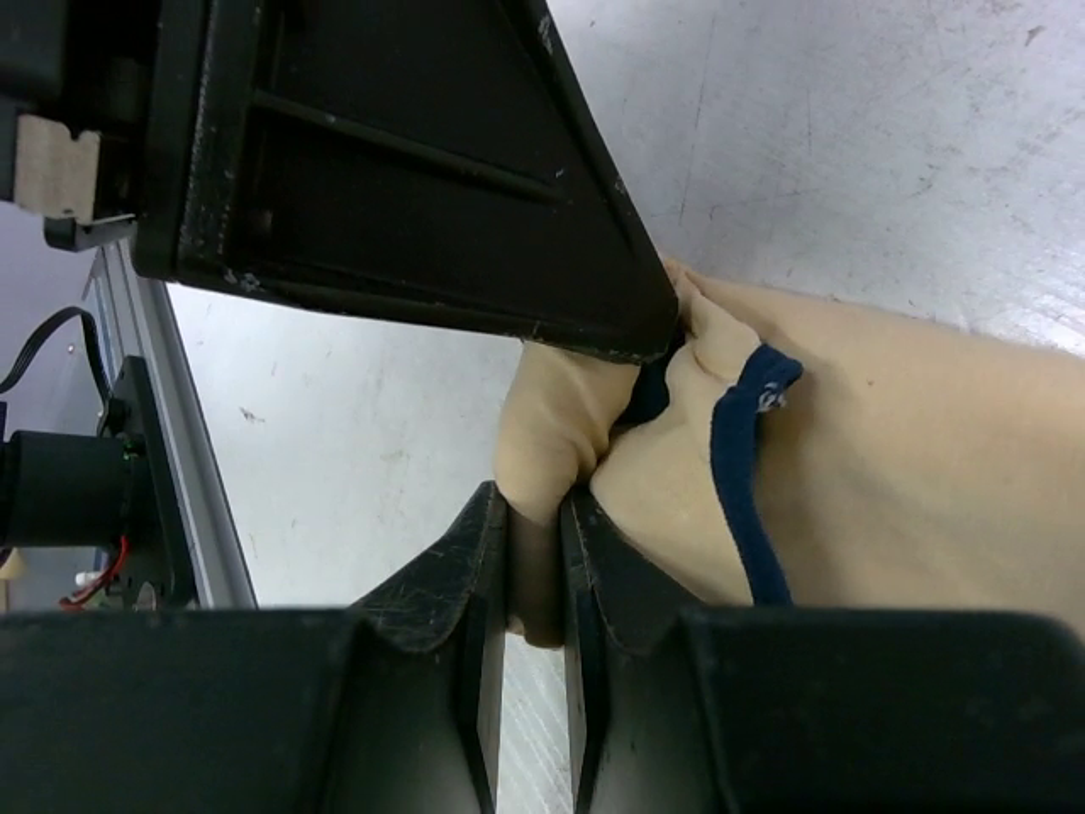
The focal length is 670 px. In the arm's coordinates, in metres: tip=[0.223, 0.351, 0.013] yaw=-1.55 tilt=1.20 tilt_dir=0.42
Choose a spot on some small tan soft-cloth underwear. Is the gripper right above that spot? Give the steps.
Small tan soft-cloth underwear: at (921, 458)
Going straight down, the gripper lands at: (576, 490)
Gap right in the image ~ 0.078 m
Gap up in the image ~ 0.003 m
Image right, in the arm's axes = (cos(yaw), sin(yaw)) = (cos(-1.55), sin(-1.55)) = (0.021, -1.000)
Image up, in the arm's axes = (-sin(yaw), cos(yaw)) = (1.000, 0.021)
Move = gap right * image right + gap up * image up = 0.078 * (0.021, -1.000) + 0.003 * (1.000, 0.021) = (0.005, -0.078) m
New position = tip + move = (0.223, 0.351) + (0.005, -0.078) = (0.228, 0.273) m
Distance to move = sqrt(0.005**2 + (-0.078)**2) = 0.078 m
Lined up (within 0.02 m)? 0.078 >= 0.02, so no
